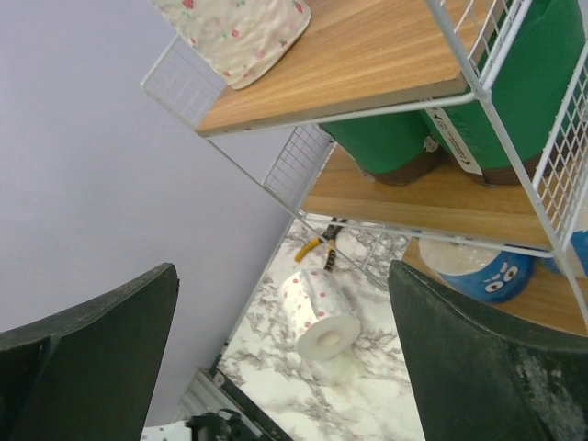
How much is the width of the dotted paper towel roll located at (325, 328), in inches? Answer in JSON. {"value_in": 4.1}
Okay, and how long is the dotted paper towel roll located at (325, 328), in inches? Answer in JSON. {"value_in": 6.0}
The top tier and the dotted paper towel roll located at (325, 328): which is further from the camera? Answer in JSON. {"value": "dotted paper towel roll"}
